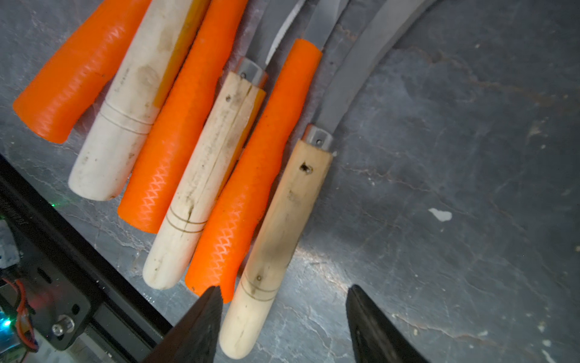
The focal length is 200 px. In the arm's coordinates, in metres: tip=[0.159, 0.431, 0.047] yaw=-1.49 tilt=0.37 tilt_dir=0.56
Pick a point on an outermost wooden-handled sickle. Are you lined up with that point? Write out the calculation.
Outermost wooden-handled sickle: pixel (278, 226)
Going straight down, the gripper lands at: (295, 258)
Offset right in the picture ≈ -0.006 m
Offset up in the picture ≈ 0.028 m
Picture right, in the arm's axes = (cos(yaw), sin(yaw)) = (cos(-1.49), sin(-1.49)) = (0.081, -0.997)
Picture up, in the arm's axes = (-sin(yaw), cos(yaw)) = (0.997, 0.081)
Move = offset right · picture right + offset up · picture up = -0.006 · (0.081, -0.997) + 0.028 · (0.997, 0.081) = (0.027, 0.008) m
New position = tip + move = (0.159, 0.431) + (0.027, 0.008) = (0.186, 0.439) m
Length of the move = √(0.027² + 0.008²) = 0.028 m
Lined up (within 0.02 m)? 0.028 ≥ 0.02, so no
